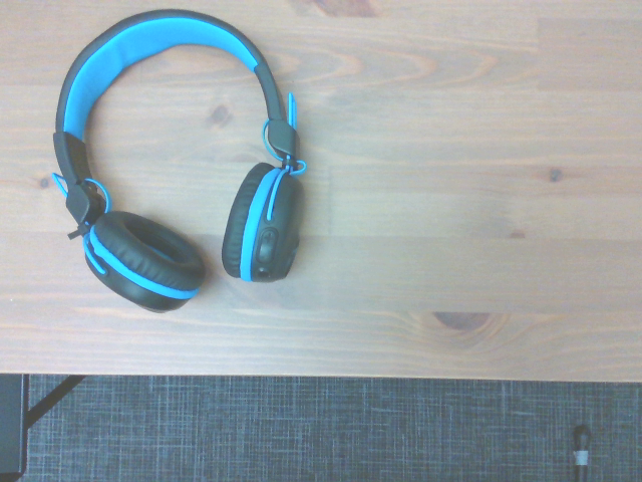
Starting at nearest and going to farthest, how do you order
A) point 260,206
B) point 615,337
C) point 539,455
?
point 260,206 < point 615,337 < point 539,455

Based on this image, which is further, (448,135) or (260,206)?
(448,135)

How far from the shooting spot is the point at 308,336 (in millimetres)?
375

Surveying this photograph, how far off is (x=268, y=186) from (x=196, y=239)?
84 millimetres

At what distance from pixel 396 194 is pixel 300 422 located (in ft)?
2.66

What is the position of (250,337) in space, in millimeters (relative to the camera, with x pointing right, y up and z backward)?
(-45, -63, -376)

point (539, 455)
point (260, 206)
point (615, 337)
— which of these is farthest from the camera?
point (539, 455)

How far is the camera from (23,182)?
0.38 meters

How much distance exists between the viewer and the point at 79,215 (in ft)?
1.13

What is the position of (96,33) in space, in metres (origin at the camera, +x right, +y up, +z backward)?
(-0.142, 0.127, -0.386)

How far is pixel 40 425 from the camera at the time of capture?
110.0 centimetres

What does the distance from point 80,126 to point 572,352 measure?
1.075ft

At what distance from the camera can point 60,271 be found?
0.38m

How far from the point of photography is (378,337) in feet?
1.23

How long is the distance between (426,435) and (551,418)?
22.6 cm

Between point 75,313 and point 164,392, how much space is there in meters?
0.77

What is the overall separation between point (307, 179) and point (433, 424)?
0.84 m

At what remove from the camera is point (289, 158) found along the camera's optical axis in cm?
34.4

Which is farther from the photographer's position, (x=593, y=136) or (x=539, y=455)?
(x=539, y=455)

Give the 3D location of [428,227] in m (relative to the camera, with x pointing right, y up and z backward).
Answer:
(0.066, 0.005, -0.377)

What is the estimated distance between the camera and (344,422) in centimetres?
109.9

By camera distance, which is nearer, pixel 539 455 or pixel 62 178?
pixel 62 178

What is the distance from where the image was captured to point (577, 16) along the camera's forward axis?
0.38m
